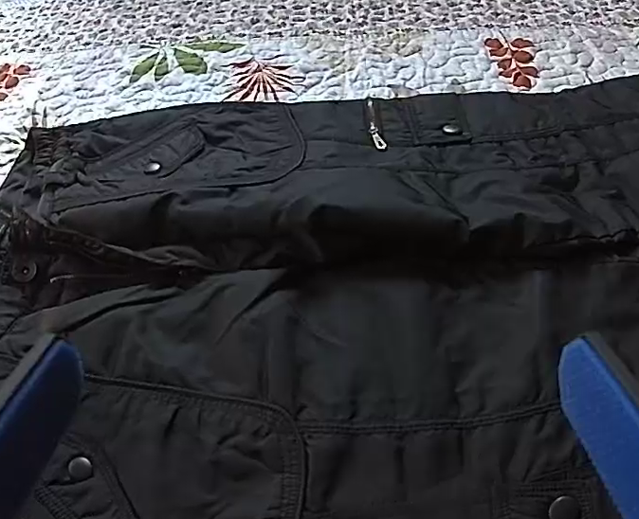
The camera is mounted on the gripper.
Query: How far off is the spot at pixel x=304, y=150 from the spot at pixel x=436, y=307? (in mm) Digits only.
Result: 187
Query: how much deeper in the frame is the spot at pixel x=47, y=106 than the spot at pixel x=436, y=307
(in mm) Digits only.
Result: 205
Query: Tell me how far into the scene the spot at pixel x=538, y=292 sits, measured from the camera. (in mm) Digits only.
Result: 379
